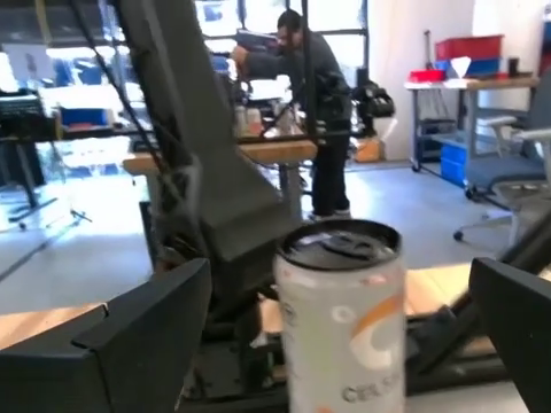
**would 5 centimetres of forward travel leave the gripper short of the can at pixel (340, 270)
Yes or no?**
no

